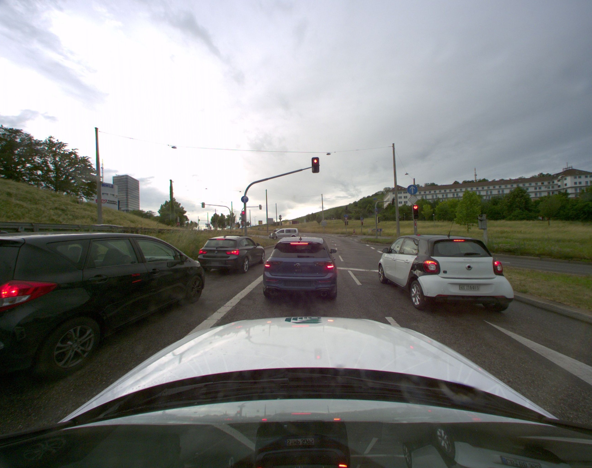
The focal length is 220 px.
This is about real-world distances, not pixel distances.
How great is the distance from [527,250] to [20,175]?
6087cm

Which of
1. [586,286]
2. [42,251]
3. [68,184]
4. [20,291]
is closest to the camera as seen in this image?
[20,291]

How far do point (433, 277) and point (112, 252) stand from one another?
557 centimetres

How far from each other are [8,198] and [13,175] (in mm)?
19089

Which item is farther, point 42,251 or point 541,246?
point 541,246

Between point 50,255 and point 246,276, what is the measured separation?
5737 mm

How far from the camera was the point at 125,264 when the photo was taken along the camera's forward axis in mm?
3515

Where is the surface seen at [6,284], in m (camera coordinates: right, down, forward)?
(-2.81, 0.48, 2.12)

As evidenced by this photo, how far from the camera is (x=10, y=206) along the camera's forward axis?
780 inches

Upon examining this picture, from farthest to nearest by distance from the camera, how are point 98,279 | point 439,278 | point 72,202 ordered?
point 72,202, point 439,278, point 98,279

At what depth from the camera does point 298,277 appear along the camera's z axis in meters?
4.76

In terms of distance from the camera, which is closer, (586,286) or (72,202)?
(586,286)

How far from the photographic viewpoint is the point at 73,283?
2.54 m

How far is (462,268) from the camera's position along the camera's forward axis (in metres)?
4.21

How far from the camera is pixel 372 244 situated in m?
24.3

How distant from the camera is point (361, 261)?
485 inches

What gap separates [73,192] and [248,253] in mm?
44250

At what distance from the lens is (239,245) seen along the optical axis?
28.0 feet

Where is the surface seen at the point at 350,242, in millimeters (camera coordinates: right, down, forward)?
(6440, 1220, 28471)

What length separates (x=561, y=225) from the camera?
140ft

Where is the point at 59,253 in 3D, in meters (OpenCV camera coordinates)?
(-2.64, 0.23, 2.43)

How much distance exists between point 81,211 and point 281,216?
31.1 metres

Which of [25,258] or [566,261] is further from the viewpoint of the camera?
[566,261]
